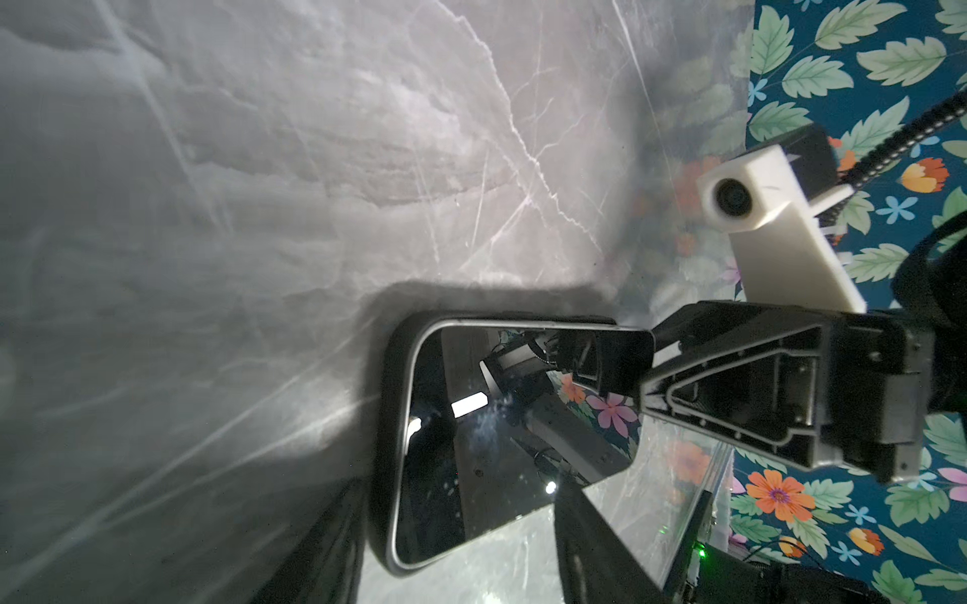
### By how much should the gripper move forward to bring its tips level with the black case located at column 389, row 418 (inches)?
0.5 in

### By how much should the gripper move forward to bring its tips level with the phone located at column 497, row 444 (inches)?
1.0 in

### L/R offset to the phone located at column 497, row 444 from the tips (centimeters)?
right: 1.3 cm

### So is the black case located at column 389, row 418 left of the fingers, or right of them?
left

